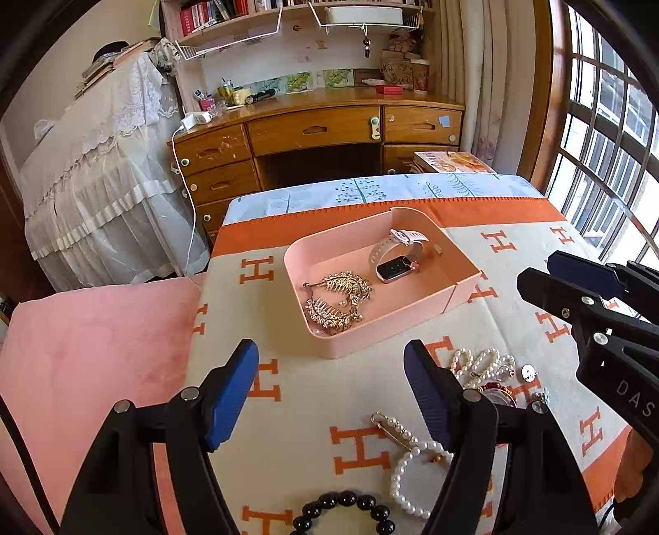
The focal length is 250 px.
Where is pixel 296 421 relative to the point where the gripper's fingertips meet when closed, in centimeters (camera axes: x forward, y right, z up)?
(6.7, -2.8, -9.0)

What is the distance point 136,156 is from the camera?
2.359 ft

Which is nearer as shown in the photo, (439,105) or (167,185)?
(439,105)

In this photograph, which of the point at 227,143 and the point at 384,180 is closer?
the point at 384,180

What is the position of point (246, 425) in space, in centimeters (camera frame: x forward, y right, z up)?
(19.6, -7.5, -13.4)

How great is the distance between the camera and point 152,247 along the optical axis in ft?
3.337

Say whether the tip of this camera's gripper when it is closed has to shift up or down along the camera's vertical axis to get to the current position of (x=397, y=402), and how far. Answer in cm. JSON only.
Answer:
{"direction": "down", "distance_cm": 7.4}

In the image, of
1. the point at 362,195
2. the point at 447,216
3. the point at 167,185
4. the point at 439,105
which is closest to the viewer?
the point at 447,216

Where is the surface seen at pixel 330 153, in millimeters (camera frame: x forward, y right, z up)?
(1089, 10, 593)

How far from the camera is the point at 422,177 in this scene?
443mm

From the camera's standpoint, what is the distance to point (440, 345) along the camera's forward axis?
0.228 m

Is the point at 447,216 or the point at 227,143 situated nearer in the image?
the point at 447,216

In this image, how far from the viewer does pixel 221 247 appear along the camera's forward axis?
1.172 feet

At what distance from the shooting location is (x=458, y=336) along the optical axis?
23.0cm

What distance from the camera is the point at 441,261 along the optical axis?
0.277 meters

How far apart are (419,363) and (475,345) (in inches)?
6.79

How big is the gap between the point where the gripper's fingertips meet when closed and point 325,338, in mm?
70

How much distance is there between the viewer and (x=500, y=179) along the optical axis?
430mm

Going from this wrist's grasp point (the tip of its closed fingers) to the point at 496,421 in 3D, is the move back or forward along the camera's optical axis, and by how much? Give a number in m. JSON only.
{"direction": "back", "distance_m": 0.075}

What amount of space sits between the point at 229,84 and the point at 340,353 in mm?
1406

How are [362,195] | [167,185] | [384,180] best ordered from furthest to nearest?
1. [167,185]
2. [384,180]
3. [362,195]

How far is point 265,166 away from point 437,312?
97.2 centimetres

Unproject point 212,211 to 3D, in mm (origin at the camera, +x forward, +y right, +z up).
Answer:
(1032, -519, 307)

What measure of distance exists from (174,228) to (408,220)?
1.051 m

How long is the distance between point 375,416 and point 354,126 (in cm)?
90.6

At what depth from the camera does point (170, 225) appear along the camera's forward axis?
3.120ft

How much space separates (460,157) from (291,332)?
0.830 metres
